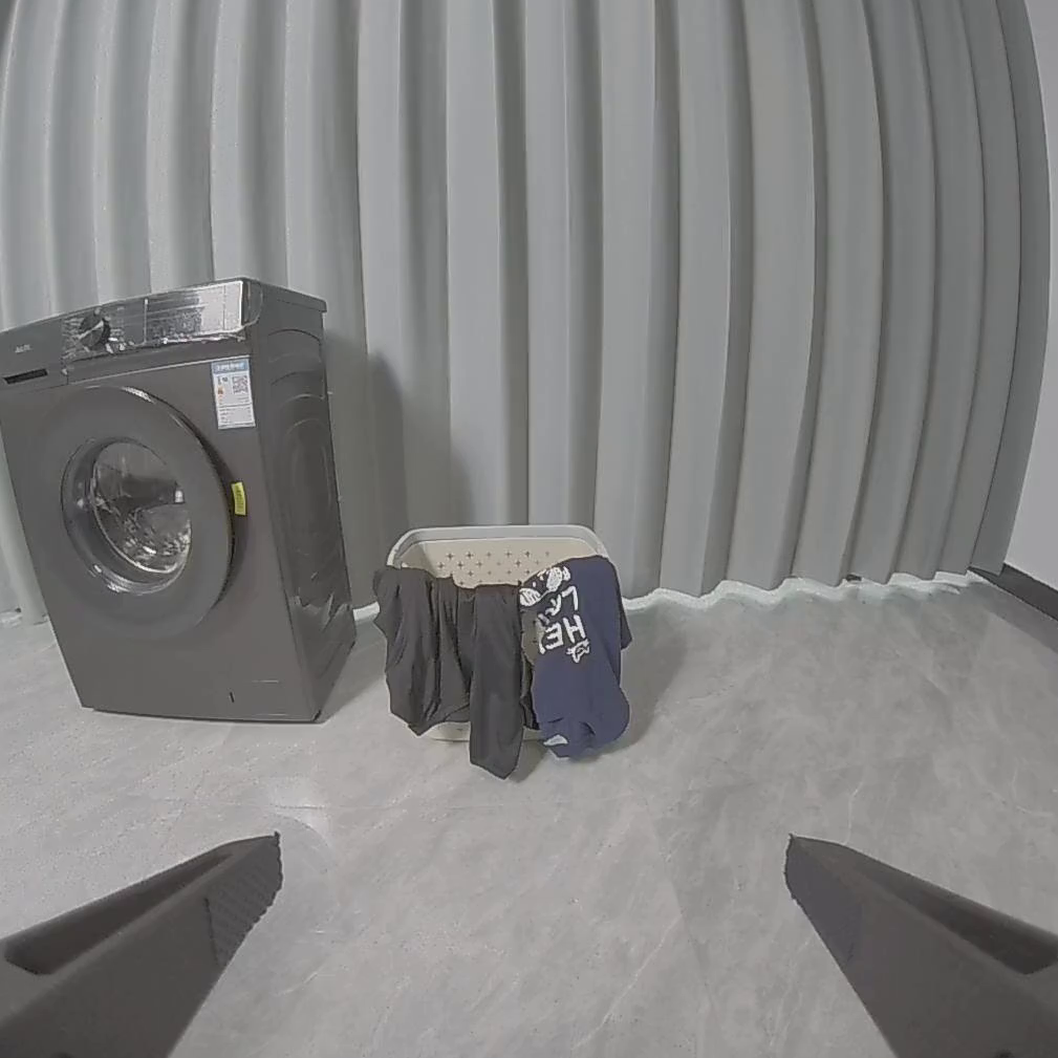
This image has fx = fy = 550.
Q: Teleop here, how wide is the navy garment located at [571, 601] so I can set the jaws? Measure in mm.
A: Just about 146 mm.
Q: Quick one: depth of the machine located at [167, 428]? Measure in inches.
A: I'd estimate 30 in.
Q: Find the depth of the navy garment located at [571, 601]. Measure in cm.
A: The navy garment located at [571, 601] sits about 85 cm away.
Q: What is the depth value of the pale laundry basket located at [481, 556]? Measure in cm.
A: 112 cm.
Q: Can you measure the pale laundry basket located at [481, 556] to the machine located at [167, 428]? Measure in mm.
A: About 630 mm, straight-line.
